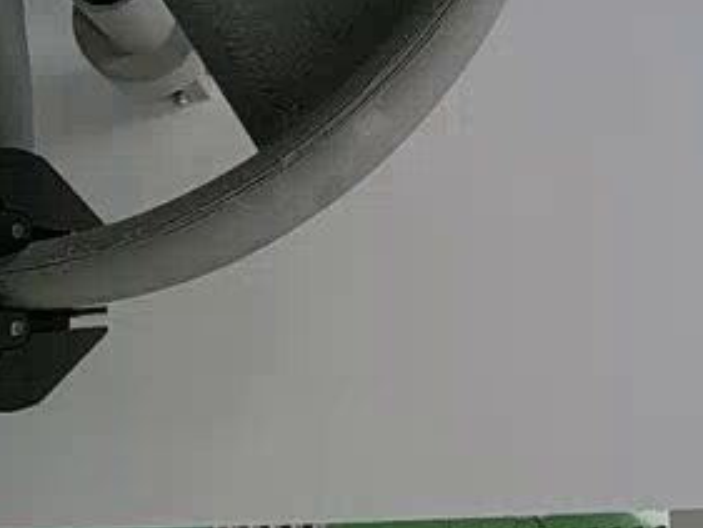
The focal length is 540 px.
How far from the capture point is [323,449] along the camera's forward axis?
1.112ft

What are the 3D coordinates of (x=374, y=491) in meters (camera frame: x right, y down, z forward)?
(0.014, 0.144, 0.338)

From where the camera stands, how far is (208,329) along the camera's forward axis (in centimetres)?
33.9

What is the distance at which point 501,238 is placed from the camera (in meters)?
0.347

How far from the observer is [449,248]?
345 mm

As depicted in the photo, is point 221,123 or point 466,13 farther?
point 221,123

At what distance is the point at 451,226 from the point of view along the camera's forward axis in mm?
346

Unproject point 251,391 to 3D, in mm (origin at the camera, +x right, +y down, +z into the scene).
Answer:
(-64, 81, 339)

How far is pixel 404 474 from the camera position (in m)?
0.339

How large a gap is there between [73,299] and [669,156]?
1.185 ft

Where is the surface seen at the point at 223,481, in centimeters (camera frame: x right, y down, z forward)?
(-8.1, 13.9, 33.6)

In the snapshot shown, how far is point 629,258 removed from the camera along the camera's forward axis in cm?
35.0

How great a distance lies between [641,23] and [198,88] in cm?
28.1

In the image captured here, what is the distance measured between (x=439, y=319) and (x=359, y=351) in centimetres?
5.5

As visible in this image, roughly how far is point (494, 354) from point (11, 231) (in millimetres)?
293

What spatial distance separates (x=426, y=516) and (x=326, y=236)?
18.8 cm

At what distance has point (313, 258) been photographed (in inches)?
13.49

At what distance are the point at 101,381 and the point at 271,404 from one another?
4.35 inches

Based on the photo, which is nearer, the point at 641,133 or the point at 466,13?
the point at 466,13

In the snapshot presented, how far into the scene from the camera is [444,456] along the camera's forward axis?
0.341 meters

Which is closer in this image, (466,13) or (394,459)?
(466,13)
